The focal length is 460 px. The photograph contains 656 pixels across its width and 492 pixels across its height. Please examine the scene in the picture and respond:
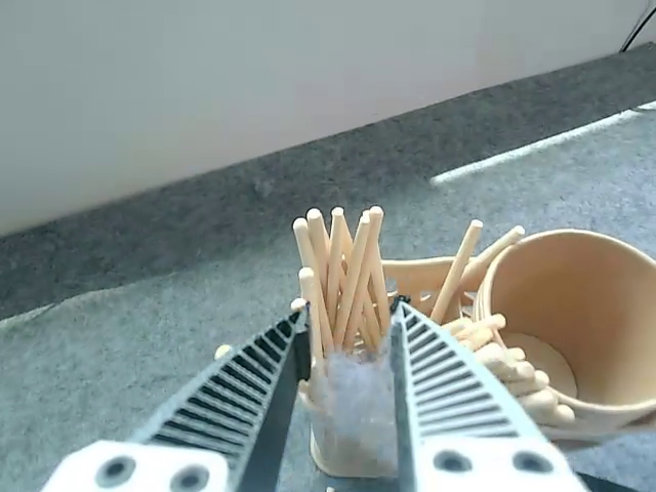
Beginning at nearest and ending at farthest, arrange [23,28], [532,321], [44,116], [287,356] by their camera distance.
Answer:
[287,356] < [532,321] < [23,28] < [44,116]

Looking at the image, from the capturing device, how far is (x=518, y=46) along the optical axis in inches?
19.45

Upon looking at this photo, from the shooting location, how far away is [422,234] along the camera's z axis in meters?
0.413

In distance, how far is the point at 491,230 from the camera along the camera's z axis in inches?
16.26

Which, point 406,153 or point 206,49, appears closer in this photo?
point 206,49

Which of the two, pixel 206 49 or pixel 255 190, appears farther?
pixel 255 190

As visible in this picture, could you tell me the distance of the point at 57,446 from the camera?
316mm

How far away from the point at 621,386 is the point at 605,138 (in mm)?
379

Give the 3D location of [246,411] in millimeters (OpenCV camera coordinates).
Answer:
(-16, 33, 93)

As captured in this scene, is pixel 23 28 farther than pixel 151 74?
No

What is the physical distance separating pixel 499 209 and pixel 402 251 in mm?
104

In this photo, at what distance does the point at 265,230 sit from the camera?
41.8 centimetres

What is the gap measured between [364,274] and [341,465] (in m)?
0.156

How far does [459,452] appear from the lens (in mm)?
76

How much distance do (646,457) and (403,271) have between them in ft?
0.785

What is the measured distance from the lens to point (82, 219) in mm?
427

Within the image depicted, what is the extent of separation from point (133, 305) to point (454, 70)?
38.8 centimetres

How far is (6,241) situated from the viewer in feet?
1.361

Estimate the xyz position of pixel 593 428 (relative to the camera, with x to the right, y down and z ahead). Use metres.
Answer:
(0.095, 0.065, 0.165)

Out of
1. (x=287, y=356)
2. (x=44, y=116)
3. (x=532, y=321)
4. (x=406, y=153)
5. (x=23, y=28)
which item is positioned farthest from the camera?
(x=406, y=153)

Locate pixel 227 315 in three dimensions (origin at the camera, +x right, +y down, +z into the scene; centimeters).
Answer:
(-8.1, 5.4, 37.0)

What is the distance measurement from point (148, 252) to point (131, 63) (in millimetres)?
154

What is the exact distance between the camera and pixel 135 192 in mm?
442
